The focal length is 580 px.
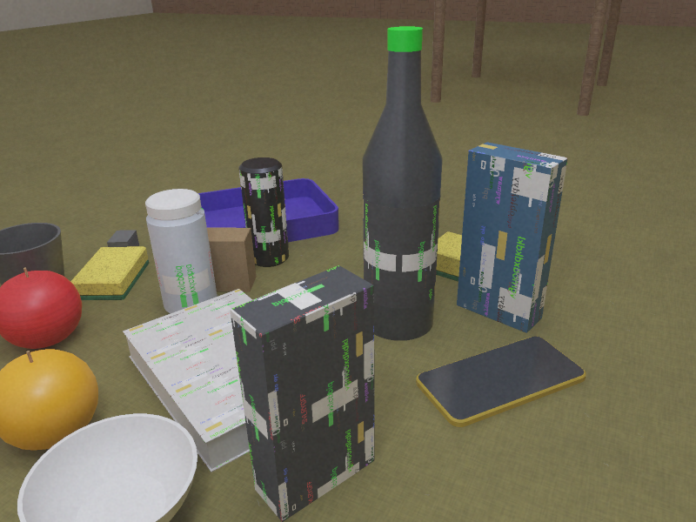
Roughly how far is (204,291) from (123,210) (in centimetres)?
37.7

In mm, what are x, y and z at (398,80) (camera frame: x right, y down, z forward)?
(44, -158, 503)

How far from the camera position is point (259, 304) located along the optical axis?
36.5 cm

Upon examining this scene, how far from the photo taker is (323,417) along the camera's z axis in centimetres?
39.9

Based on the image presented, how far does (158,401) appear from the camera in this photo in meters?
0.529

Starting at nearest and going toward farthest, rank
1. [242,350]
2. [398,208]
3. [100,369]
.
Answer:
[242,350] → [398,208] → [100,369]

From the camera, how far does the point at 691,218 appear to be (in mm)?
858

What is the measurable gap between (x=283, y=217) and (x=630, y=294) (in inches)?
16.82

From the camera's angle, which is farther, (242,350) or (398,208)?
(398,208)

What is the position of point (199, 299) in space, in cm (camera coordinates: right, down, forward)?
(-16.5, 4.3, 64.2)

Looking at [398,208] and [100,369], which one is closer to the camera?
[398,208]

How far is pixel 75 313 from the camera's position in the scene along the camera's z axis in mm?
598

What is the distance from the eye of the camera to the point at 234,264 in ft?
2.234

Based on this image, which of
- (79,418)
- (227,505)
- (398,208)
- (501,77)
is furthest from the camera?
(501,77)

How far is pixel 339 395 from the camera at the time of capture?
40.3cm

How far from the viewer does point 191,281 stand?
62.8 cm

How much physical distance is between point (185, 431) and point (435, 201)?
0.977 feet

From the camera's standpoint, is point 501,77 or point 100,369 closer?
point 100,369

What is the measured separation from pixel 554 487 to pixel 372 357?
0.173m

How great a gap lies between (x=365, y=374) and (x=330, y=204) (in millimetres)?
481

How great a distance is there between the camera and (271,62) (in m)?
2.220

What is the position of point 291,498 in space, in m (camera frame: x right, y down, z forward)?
(-0.040, 0.168, 0.409)

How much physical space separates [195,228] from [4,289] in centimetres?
19.4
